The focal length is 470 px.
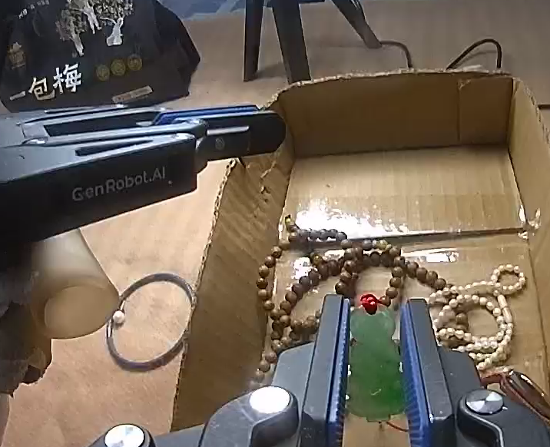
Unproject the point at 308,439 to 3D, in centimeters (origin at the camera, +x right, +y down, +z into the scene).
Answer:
(0.4, 3.8, 7.7)

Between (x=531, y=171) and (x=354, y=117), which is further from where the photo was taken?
(x=354, y=117)

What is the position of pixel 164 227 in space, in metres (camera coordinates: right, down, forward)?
(-0.085, 0.004, 0.356)

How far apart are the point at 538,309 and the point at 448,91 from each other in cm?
14.9

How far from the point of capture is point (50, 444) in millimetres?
270

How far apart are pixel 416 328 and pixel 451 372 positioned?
19 millimetres

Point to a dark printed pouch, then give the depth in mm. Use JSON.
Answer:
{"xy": [95, 44], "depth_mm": 435}

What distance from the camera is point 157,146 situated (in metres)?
0.14

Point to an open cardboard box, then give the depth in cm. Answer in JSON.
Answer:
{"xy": [545, 203], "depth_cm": 22.0}

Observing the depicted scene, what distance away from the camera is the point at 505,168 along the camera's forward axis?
28.2 cm

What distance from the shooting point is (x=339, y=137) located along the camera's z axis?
0.33 metres

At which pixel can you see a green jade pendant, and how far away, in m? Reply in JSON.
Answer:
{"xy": [376, 371], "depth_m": 0.131}

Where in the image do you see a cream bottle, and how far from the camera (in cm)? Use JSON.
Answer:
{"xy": [76, 283], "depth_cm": 14.4}

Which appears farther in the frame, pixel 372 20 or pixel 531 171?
pixel 372 20

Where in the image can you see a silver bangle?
[149, 321]

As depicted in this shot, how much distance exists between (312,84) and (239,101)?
0.15 meters

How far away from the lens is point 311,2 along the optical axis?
0.55 meters

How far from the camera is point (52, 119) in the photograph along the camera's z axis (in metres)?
0.18

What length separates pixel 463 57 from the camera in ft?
1.22

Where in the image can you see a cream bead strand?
[487, 306]

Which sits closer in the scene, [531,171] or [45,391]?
[531,171]

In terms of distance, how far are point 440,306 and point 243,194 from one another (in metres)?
0.13

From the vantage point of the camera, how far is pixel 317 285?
0.920ft
